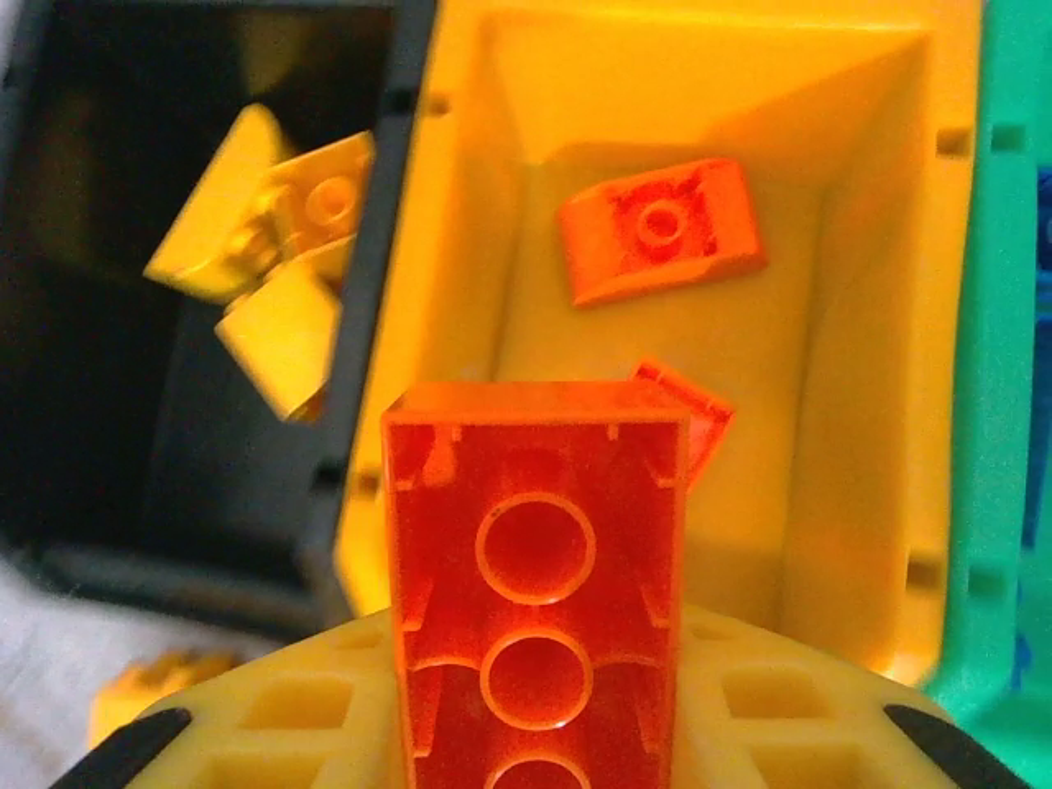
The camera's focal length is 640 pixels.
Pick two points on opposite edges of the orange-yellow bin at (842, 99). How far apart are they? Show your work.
Real size: about 11.8 cm
Opposite edges: (386, 305), (952, 341)
Apparent size = sqrt((952 - 386)^2 + (341 - 305)^2) = 567 px
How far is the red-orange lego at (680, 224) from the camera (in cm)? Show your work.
Real size: about 5.7 cm
Opposite edges: (566, 247), (753, 210)
Apparent size = sqrt((753 - 566)^2 + (247 - 210)^2) = 191 px
Distance = focal length * real size / apparent size = 640 * 5.7 / 191 = 19.1 cm
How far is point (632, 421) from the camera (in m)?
0.061
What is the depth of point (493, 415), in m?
0.061
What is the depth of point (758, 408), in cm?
20.3
